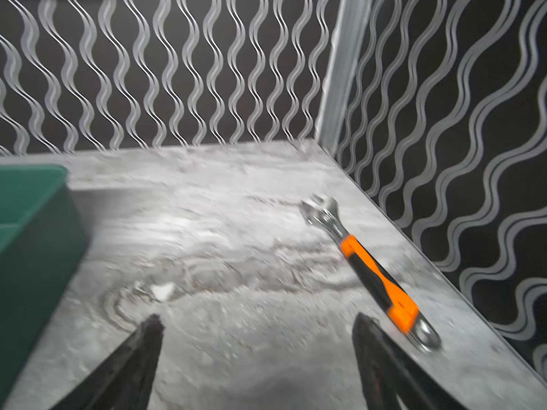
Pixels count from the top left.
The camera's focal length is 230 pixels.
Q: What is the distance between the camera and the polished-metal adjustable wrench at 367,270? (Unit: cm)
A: ~23.9 cm
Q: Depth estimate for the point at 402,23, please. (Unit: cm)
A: ~33.9 cm
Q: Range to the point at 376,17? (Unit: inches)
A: ~15.1 in
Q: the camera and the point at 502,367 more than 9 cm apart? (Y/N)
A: Y
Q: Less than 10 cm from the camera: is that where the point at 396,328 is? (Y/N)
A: N
